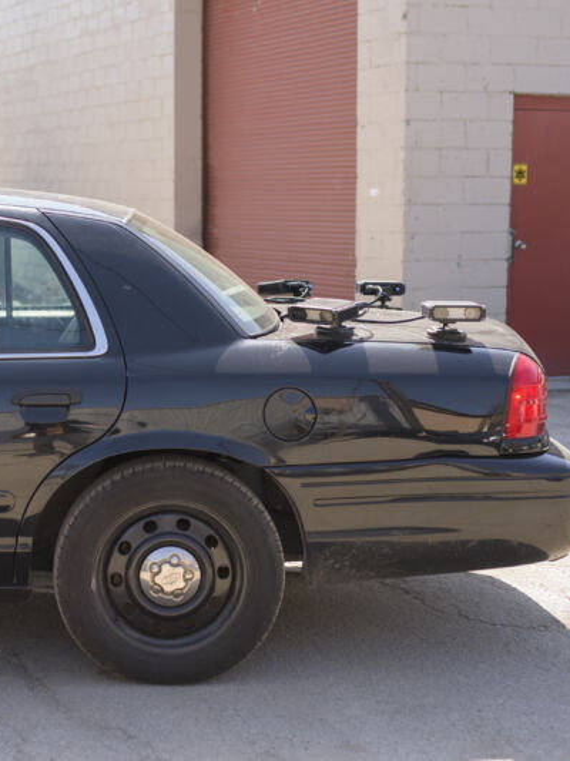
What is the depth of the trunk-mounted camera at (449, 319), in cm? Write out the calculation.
Opposite edges: (421, 313), (486, 313)
Real size: about 22.1 cm
Size in pixels = 486 - 421 = 65 px
Focal length: about 1320 px
Depth = focal length * real size / size in pixels = 1320 * 22.1 / 65 = 448.8 cm
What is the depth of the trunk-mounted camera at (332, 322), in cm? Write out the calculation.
Opposite edges: (288, 306), (364, 313)
Real size: about 25.2 cm
Size in pixels = sqrt((364 - 288)^2 + (313 - 306)^2) = 76 px
Depth = focal length * real size / size in pixels = 1320 * 25.2 / 76 = 437.7 cm
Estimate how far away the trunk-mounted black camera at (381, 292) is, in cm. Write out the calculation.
Opposite edges: (357, 290), (405, 292)
Real size: about 20.0 cm
Size in pixels = sqrt((405 - 357)^2 + (292 - 290)^2) = 48 px
Depth = focal length * real size / size in pixels = 1320 * 20.0 / 48 = 550.0 cm
